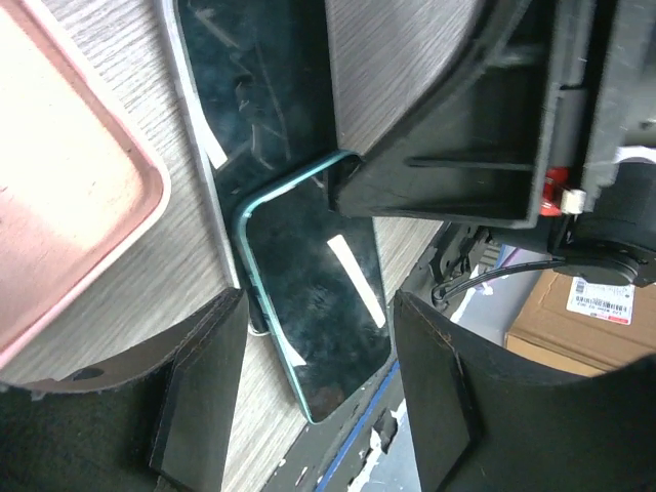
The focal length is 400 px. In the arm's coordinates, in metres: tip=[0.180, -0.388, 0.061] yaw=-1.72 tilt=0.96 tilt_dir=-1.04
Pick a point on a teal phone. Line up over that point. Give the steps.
Teal phone: at (313, 296)
Spot straight below the gripper: (260, 273)
Error right in the image ≈ 0.031 m
Error up in the image ≈ -0.022 m
Image right, in the arm's axes = (cos(yaw), sin(yaw)) = (cos(-1.72), sin(-1.72)) = (-0.149, -0.989)
Image up, in the arm's axes = (-sin(yaw), cos(yaw)) = (0.989, -0.149)
Move = error right × image right + error up × image up = 0.031 × (-0.149, -0.989) + (-0.022) × (0.989, -0.149) = (-0.026, -0.027) m
Target = tip + move = (0.180, -0.388) + (-0.026, -0.027) = (0.154, -0.415) m
Length of the move = √((-0.026)² + (-0.027)²) = 0.037 m
Lined up already (within 0.02 m)? 0.037 ≥ 0.02, so no
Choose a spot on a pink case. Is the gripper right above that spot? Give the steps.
Pink case: at (62, 205)
Spot straight below the gripper: (260, 273)
Error right in the image ≈ -0.064 m
Error up in the image ≈ 0.039 m
Image right, in the arm's axes = (cos(yaw), sin(yaw)) = (cos(-1.72), sin(-1.72)) = (-0.149, -0.989)
Image up, in the arm's axes = (-sin(yaw), cos(yaw)) = (0.989, -0.149)
Move = error right × image right + error up × image up = -0.064 × (-0.149, -0.989) + 0.039 × (0.989, -0.149) = (0.048, 0.057) m
Target = tip + move = (0.180, -0.388) + (0.048, 0.057) = (0.228, -0.331) m
Length of the move = √(0.048² + 0.057²) = 0.075 m
Lined up (within 0.02 m)? 0.075 ≥ 0.02, so no
